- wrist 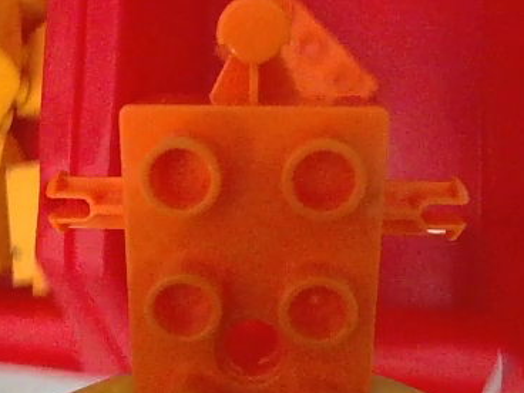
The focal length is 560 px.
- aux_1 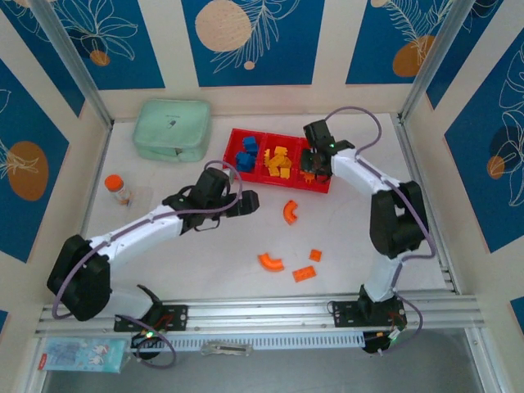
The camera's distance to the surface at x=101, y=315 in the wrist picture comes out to 0.145 m.
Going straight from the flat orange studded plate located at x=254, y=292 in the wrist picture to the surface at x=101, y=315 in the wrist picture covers 0.091 m.
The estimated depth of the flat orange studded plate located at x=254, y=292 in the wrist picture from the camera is 0.067 m.
